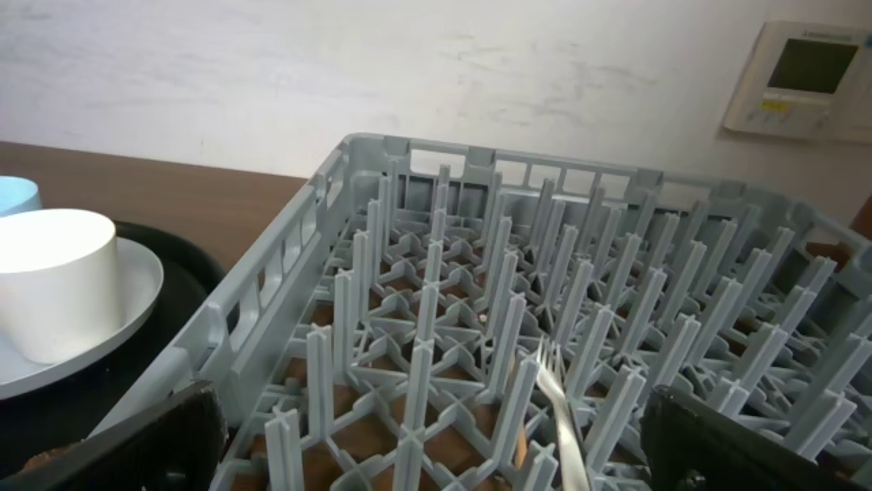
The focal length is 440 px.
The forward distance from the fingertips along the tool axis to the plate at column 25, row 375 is 14.4 cm.
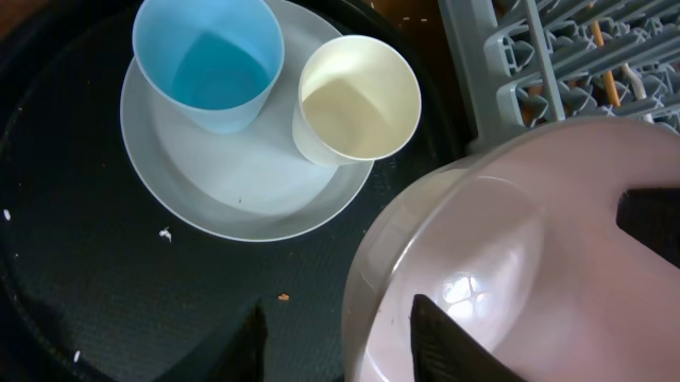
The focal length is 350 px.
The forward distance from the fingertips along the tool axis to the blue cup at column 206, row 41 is 18.2 cm.
